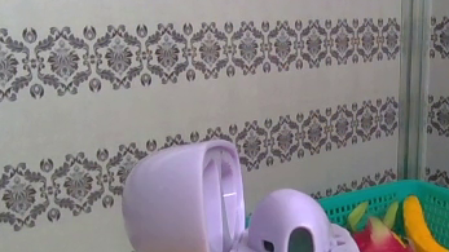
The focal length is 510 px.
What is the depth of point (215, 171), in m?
0.08
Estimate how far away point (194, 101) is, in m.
0.64
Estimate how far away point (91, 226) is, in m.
0.57
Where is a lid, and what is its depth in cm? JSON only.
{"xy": [184, 204], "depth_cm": 7.7}
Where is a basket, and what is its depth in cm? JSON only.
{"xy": [448, 211], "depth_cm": 77.9}
